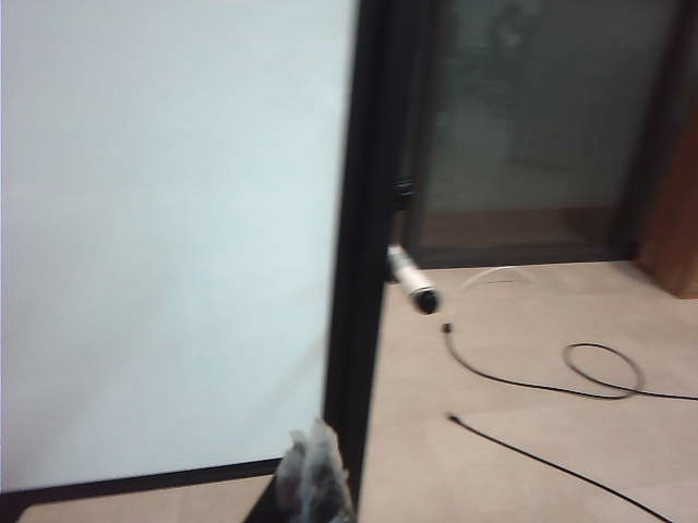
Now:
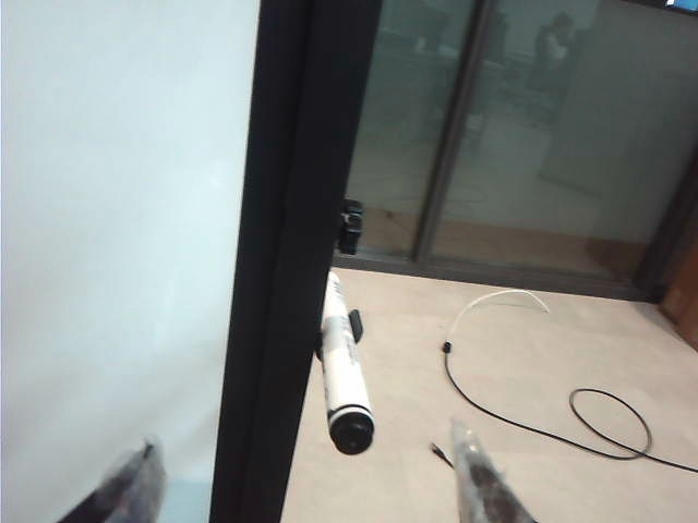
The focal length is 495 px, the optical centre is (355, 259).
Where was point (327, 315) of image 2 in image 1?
[391, 253]
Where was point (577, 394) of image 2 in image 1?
[570, 350]
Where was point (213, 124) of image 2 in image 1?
[319, 144]
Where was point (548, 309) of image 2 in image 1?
[533, 281]
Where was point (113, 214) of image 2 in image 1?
[264, 204]
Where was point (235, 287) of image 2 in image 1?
[334, 241]
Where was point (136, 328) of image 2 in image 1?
[276, 276]
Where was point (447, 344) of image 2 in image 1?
[446, 325]
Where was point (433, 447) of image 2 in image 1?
[449, 415]
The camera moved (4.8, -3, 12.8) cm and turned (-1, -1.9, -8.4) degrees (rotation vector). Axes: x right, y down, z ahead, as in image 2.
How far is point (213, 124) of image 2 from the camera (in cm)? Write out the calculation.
In image 1: (319, 144)
Lens distortion: small
With the camera's turn undone = (319, 144) rotated by (1, 1.9, 8.4) degrees = (353, 132)
Parallax in x = 353 - 213 = 140 px
Pixels from centre = 353 - 355 = -2 px
Depth = (focal length * move right - pixels from centre * move ahead) / parallax = (495 * 4.8 - (-2) * 12.8) / 140 = (2376 - (-25.6)) / 140 = 2401.6 / 140 = 17.2 cm
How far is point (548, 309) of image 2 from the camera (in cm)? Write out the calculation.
In image 1: (533, 281)
Lens distortion: small
With the camera's turn undone = (533, 281) rotated by (1, 1.9, 8.4) degrees = (547, 300)
Parallax in y = 300 - 309 = -9 px, too small to triangulate
Estimated depth: about 207.5 cm
